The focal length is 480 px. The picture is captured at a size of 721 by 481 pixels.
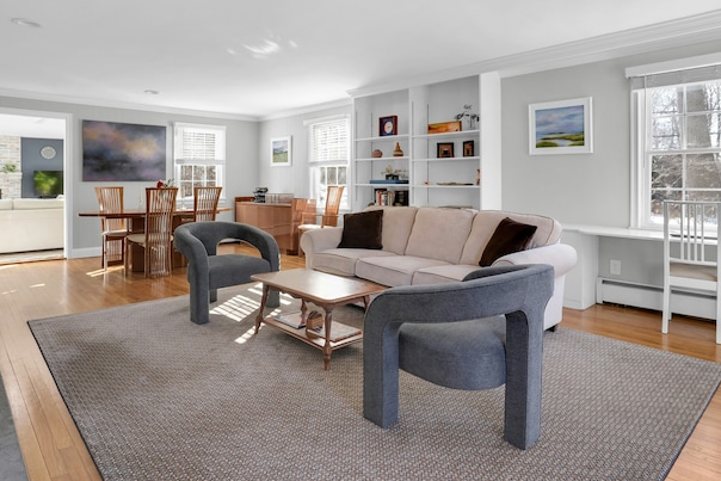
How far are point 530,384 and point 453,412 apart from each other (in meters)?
0.52

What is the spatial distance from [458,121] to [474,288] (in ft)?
13.5

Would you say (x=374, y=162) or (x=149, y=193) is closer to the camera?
(x=149, y=193)

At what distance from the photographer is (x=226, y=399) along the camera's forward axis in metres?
2.52

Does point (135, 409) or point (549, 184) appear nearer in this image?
point (135, 409)

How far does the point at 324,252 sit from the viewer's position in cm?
453

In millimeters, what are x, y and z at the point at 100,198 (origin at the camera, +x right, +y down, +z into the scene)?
(-3538, -570, 6635)

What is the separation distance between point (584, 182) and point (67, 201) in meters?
6.95

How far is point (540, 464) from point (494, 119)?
411 cm

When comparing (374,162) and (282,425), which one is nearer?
(282,425)

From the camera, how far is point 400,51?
188 inches

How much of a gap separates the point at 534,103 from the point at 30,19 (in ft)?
15.0

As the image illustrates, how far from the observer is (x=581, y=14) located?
373cm

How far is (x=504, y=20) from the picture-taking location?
12.7 feet

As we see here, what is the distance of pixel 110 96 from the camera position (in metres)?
6.99

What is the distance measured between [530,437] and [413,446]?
0.49 meters

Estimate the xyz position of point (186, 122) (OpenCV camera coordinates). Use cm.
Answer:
(-296, -202, 831)

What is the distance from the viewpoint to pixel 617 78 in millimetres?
4400

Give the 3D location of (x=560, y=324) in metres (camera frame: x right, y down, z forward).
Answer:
(1.61, 0.67, 3.87)

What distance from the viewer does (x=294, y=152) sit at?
27.7ft

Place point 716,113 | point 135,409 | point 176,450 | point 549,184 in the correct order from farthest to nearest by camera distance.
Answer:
point 549,184
point 716,113
point 135,409
point 176,450

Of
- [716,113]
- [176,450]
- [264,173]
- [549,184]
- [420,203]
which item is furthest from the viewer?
[264,173]

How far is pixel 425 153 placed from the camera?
20.0 feet
